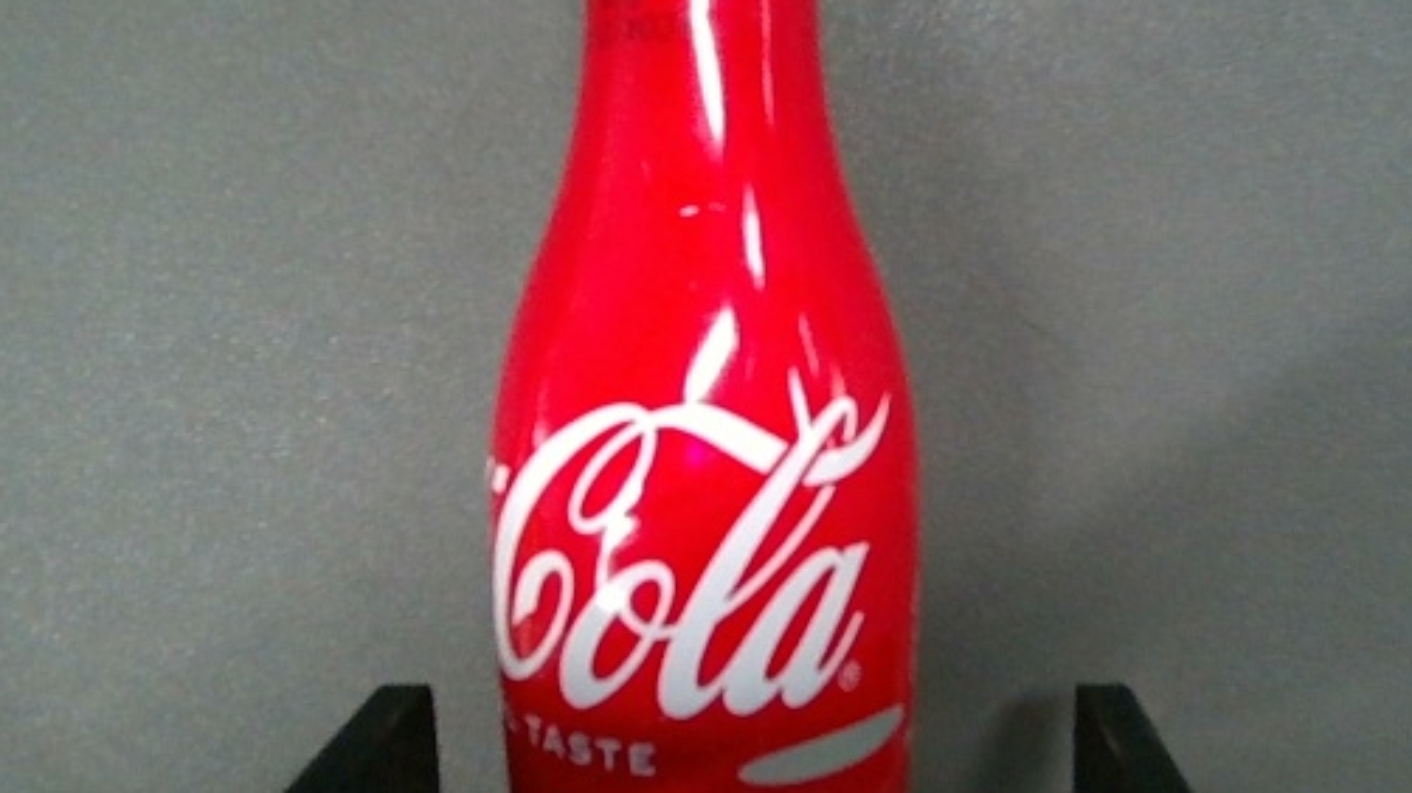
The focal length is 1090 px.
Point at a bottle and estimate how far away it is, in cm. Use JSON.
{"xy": [704, 471], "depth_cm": 11.0}
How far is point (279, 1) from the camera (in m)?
0.16
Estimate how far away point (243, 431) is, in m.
0.16
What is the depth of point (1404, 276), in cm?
15.6
